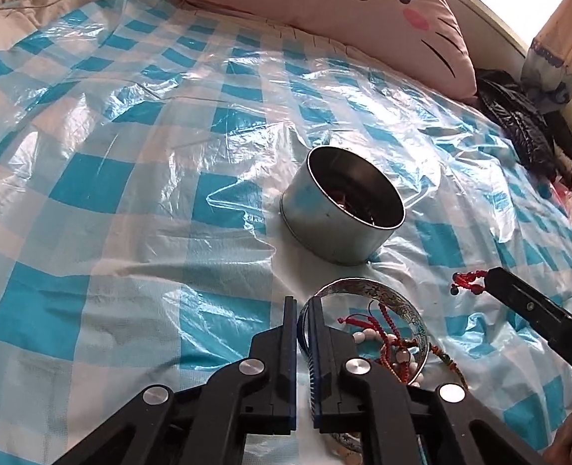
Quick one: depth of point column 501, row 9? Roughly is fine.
89 centimetres or so.
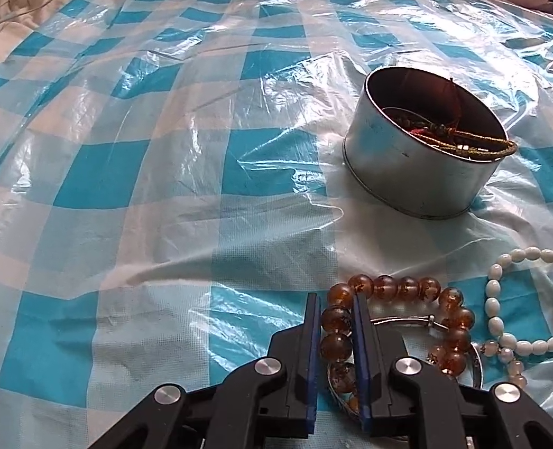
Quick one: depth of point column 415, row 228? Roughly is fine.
17 centimetres or so.
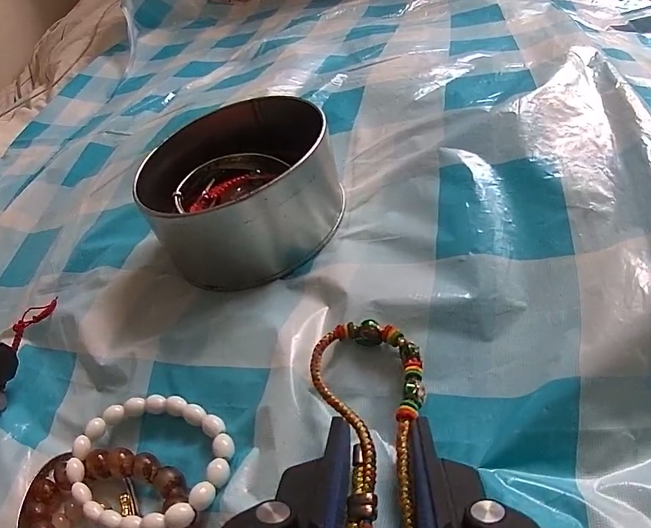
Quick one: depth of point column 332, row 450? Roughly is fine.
10 centimetres or so.
